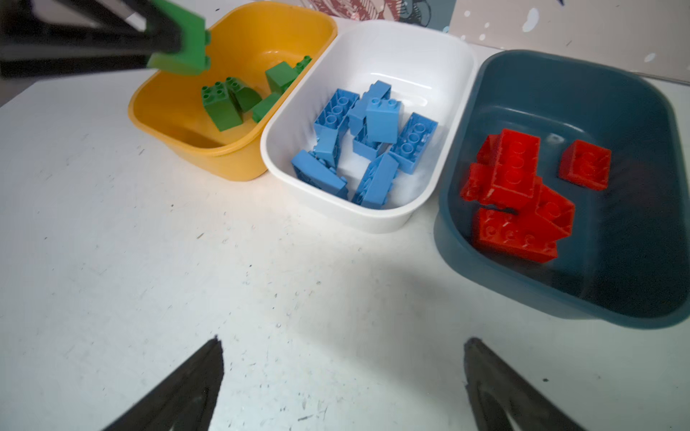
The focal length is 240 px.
Input: If I stand where the camera is, which way do I move my hand to go from the close red lego at (585, 159) to the small blue lego at (408, 148), right or left?
Output: Left
Input: If you kept only the pixel columns with index below width / 2, would the close red lego at (585, 159) still be visible?
Output: No
